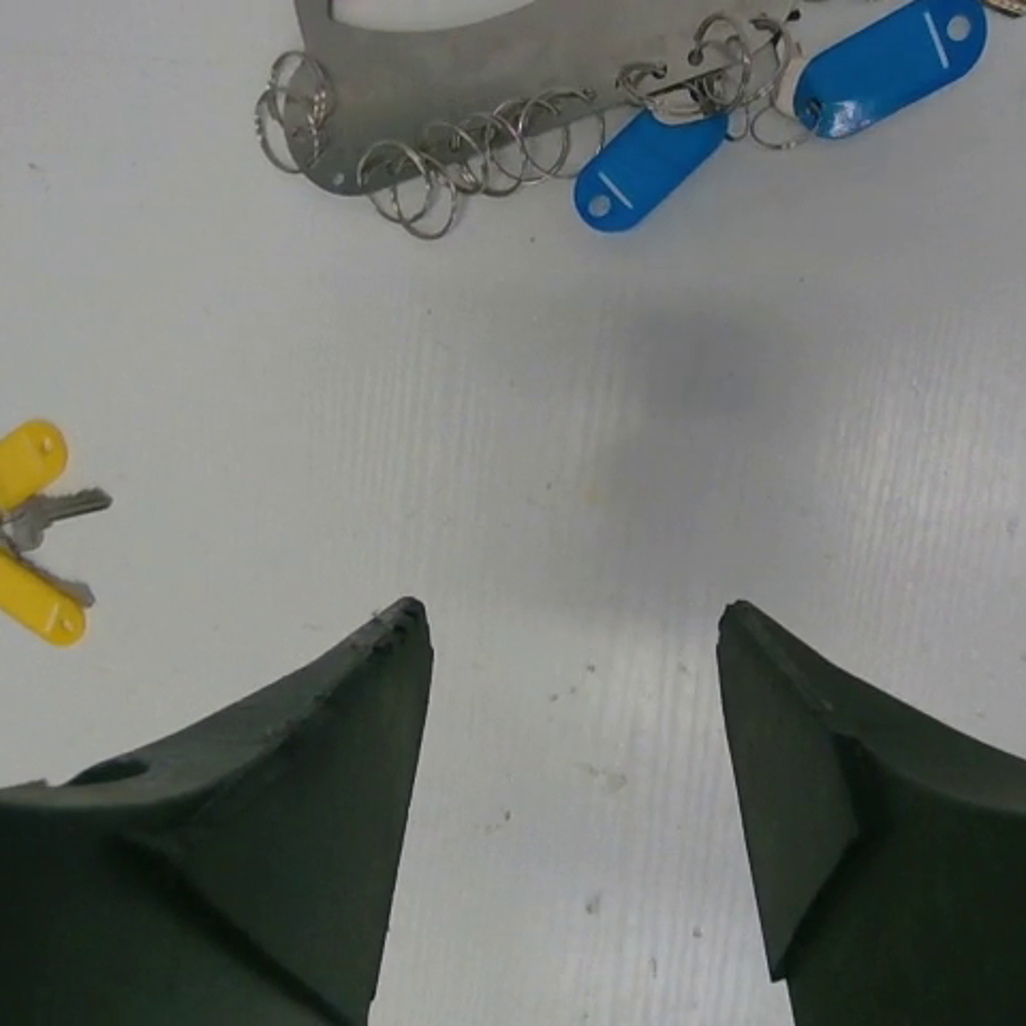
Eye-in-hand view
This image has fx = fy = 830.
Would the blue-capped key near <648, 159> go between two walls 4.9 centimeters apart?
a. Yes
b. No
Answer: a
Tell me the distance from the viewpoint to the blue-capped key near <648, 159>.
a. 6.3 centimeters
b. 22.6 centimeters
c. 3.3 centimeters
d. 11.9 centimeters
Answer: b
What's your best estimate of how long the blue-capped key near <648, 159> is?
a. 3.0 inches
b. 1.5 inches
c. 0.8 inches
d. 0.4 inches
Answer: b
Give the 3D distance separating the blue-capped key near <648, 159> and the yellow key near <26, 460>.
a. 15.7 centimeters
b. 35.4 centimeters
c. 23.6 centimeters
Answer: c
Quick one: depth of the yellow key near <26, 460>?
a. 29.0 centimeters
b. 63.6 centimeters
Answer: a
